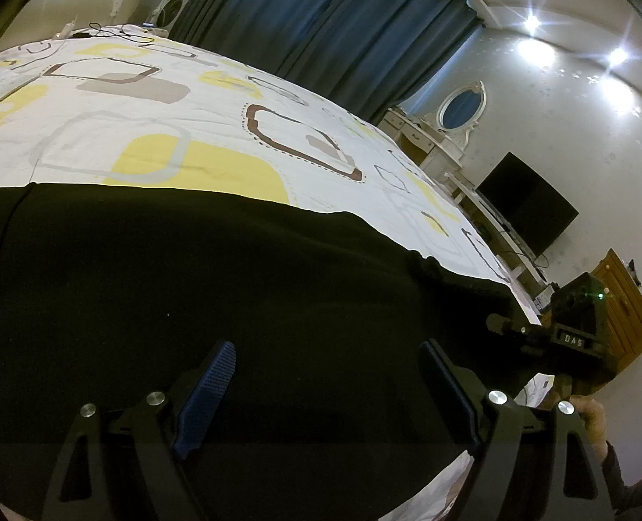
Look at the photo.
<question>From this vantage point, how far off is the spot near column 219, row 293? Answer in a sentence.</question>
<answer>It's 137 mm away.</answer>
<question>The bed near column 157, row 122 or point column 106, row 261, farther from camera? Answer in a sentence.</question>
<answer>The bed near column 157, row 122 sits farther back.</answer>
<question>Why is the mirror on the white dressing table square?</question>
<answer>The mirror isn't square; it is oval with a white frame.</answer>
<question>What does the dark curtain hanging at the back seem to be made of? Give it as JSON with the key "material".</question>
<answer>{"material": "fabric"}</answer>
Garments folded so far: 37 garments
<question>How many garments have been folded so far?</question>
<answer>So far, 37 garments have been folded.</answer>
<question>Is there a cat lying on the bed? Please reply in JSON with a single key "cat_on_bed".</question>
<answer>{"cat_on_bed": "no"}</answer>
